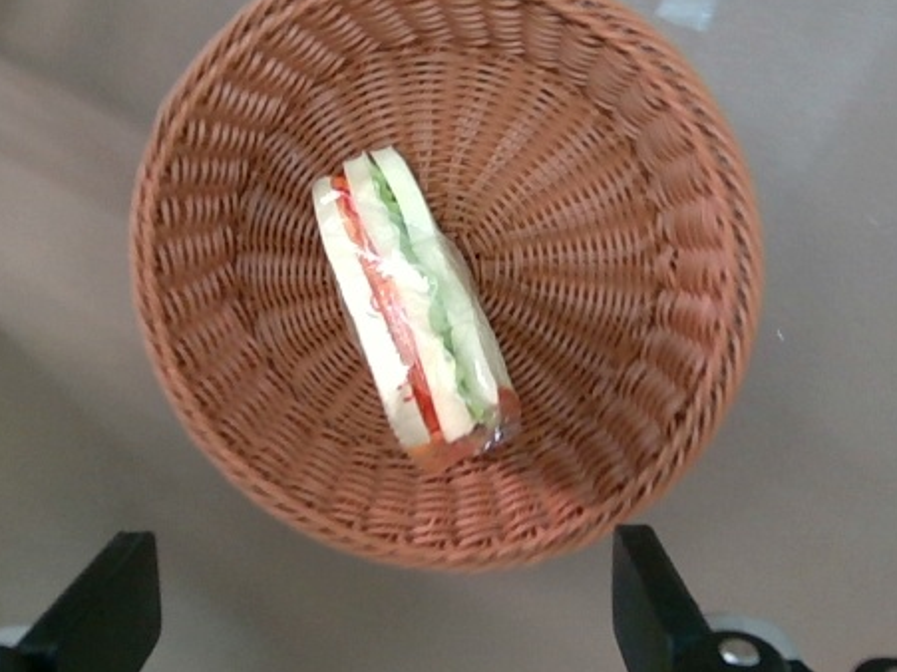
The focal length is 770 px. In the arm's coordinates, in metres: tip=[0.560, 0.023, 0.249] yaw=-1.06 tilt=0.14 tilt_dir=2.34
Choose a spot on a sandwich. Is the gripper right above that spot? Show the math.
Sandwich: at (414, 317)
Going straight down, the gripper lands at: (455, 307)
Gap right in the picture ≈ -0.017 m
Gap up in the picture ≈ -0.003 m
Picture right, in the arm's axes = (cos(yaw), sin(yaw)) = (cos(-1.06), sin(-1.06)) = (0.489, -0.872)
Picture up, in the arm's axes = (-sin(yaw), cos(yaw)) = (0.872, 0.489)
Move = gap right · picture right + gap up · picture up = -0.017 · (0.489, -0.872) + (-0.003) · (0.872, 0.489) = (-0.011, 0.013) m
Target = tip + move = (0.560, 0.023) + (-0.011, 0.013) = (0.549, 0.036) m
Distance to move = √((-0.011)² + 0.013²) = 0.017 m
Lined up (within 0.02 m)? 0.017 < 0.02, so yes
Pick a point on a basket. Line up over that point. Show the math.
Basket: at (643, 233)
Going straight down, the gripper lands at: (455, 307)
Gap right in the picture ≈ 0.085 m
Gap up in the picture ≈ 0.017 m
Picture right, in the arm's axes = (cos(yaw), sin(yaw)) = (cos(-1.06), sin(-1.06)) = (0.489, -0.872)
Picture up, in the arm's axes = (-sin(yaw), cos(yaw)) = (0.872, 0.489)
Move = gap right · picture right + gap up · picture up = 0.085 · (0.489, -0.872) + 0.017 · (0.872, 0.489) = (0.056, -0.066) m
Target = tip + move = (0.560, 0.023) + (0.056, -0.066) = (0.616, -0.043) m
Distance to move = √(0.056² + (-0.066)²) = 0.087 m
Lined up before moving (within 0.02 m)? 0.087 ≥ 0.02, so no
